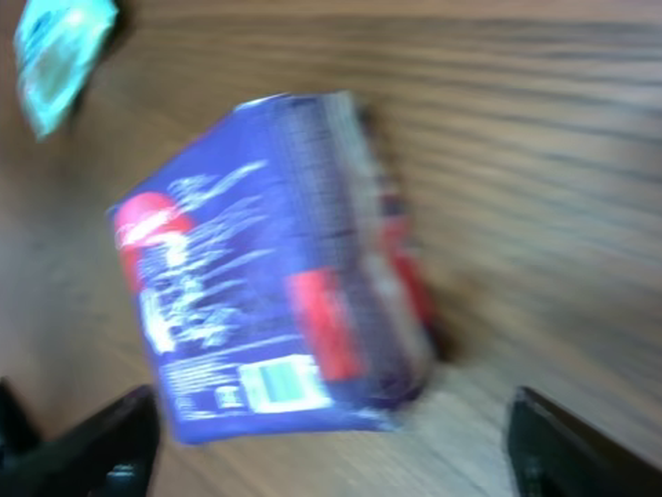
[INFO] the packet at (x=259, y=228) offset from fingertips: 2.6 centimeters left; 1.1 centimeters up; 7.5 centimeters forward
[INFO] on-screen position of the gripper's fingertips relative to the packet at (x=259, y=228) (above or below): below
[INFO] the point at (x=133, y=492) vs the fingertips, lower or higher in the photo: lower
